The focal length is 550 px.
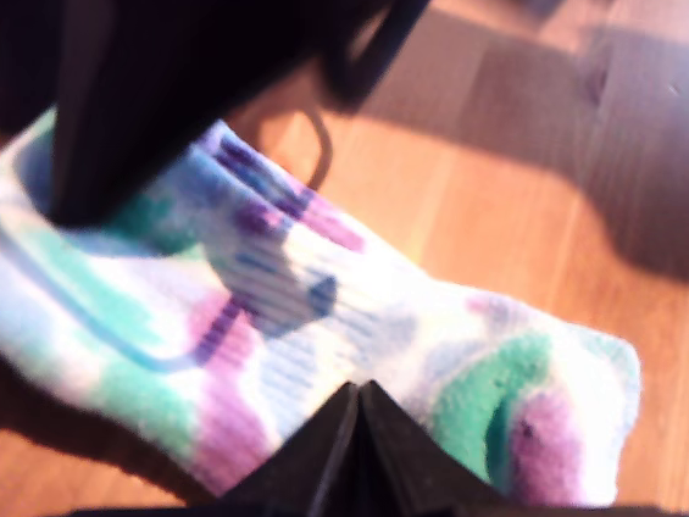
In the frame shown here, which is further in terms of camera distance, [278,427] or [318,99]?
[318,99]

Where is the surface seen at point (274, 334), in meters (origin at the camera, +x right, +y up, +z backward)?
(-0.017, -0.019, -0.136)

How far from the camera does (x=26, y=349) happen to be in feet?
0.360

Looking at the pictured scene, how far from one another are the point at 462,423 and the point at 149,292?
0.254 ft

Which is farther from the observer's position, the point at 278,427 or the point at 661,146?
the point at 661,146

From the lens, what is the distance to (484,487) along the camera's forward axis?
8.3cm

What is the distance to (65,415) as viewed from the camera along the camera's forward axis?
123mm

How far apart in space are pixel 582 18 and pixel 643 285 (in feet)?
0.353

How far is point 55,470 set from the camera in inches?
4.67

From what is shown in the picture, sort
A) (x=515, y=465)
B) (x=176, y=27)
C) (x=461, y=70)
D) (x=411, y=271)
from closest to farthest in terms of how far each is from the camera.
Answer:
1. (x=176, y=27)
2. (x=515, y=465)
3. (x=411, y=271)
4. (x=461, y=70)

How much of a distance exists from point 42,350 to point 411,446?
0.075 metres

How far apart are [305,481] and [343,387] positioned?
4.1 cm

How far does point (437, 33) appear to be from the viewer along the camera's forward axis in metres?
0.194

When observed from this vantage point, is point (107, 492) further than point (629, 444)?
No

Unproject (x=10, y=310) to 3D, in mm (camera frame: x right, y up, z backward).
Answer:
(-66, -10, -109)

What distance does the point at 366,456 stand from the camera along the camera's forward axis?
110 mm

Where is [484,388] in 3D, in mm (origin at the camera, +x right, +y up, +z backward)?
(33, -30, -127)

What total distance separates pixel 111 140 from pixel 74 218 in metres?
0.022

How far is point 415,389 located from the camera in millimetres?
131

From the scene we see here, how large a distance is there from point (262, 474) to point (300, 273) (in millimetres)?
62

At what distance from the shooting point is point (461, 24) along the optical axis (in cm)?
19.8

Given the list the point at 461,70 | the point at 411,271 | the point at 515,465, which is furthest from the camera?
the point at 461,70

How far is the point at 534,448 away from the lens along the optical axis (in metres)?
0.120
